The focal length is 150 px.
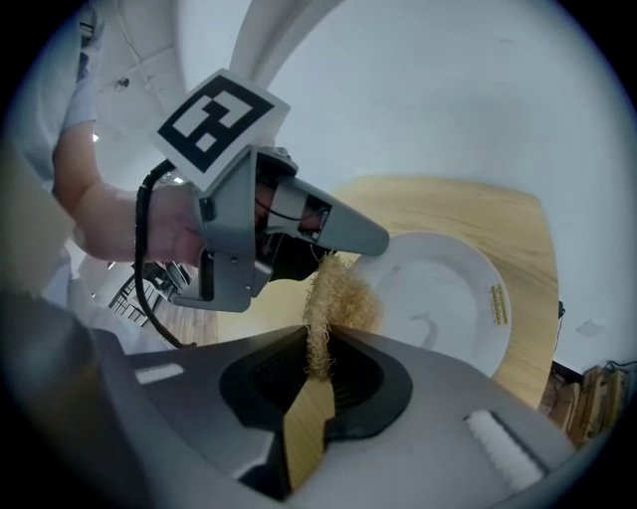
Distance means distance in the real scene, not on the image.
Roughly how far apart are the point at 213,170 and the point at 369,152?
532 mm

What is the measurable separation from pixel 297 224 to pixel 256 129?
7.2 centimetres

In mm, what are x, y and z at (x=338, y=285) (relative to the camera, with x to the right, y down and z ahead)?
(13, 22, 101)

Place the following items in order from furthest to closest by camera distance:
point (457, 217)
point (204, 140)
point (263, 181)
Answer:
point (457, 217), point (263, 181), point (204, 140)

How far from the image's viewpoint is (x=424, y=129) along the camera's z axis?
0.892 feet

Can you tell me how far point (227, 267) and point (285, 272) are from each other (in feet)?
0.197

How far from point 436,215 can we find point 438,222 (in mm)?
23

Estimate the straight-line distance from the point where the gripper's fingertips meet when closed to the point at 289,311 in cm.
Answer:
10.7

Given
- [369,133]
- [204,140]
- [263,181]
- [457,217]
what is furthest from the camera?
[369,133]

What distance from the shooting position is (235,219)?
0.292ft

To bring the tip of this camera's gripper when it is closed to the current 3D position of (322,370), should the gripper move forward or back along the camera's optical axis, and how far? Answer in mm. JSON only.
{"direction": "back", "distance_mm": 34}

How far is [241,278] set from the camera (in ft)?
0.370

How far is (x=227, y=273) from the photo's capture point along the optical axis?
0.109m

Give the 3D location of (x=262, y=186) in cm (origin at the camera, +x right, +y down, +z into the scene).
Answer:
(-4.4, -5.1, 10.4)

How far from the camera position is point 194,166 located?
0.071 metres

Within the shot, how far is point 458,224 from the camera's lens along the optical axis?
186mm

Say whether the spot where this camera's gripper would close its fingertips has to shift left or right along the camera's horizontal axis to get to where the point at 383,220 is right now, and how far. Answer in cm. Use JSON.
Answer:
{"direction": "right", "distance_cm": 12.7}

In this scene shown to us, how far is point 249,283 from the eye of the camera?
115 millimetres

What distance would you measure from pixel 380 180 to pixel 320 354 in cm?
50.3

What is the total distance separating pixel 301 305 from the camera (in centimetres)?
20.2

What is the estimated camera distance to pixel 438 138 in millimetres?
261

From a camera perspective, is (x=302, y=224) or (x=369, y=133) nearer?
(x=302, y=224)

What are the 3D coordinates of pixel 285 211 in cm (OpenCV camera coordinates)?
(-2.7, -3.3, 11.1)

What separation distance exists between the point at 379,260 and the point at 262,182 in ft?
0.409

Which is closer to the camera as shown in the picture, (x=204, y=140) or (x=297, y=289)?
(x=204, y=140)

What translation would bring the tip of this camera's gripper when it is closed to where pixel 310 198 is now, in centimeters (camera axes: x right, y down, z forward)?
(-0.1, -9.5, 0.4)

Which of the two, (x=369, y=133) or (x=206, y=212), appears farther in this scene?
(x=369, y=133)
